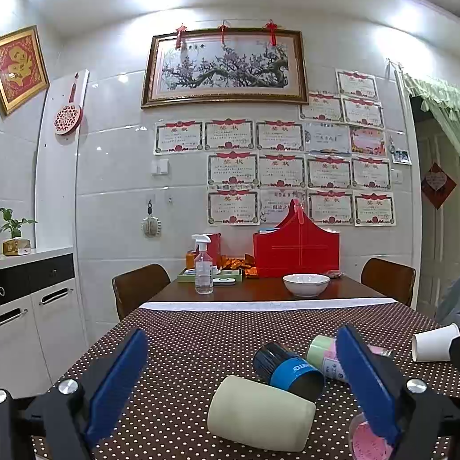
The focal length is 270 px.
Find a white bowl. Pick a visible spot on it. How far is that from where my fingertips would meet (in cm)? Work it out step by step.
Where the fingertips would meet: at (239, 328), depth ≈ 13.1 cm
White bowl: at (303, 285), depth ≈ 90.7 cm
Forward = object depth - fingertip depth = 90.7 - 13.1 = 77.6 cm
Right of the fingertips ≈ 21.5 cm
Down from the fingertips ≈ 6.0 cm
Total distance = √(forward² + right² + down²) = √(77.6² + 21.5² + 6.0²) = 80.7 cm
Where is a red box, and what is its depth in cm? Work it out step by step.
Position in the image: (298, 247)
Edge pixels: (253, 240), (338, 234)
Size in pixels = √((338 - 253)² + (240 - 234)²) = 85 px
Real size ≈ 42.0 cm
Depth = focal length · real size / size in pixels = 270 · 42.0 / 85 = 133.4 cm
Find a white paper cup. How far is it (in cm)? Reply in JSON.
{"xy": [432, 345], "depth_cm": 38.7}
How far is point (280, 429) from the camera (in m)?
0.239
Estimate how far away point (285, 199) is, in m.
1.464
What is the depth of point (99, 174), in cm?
145.3
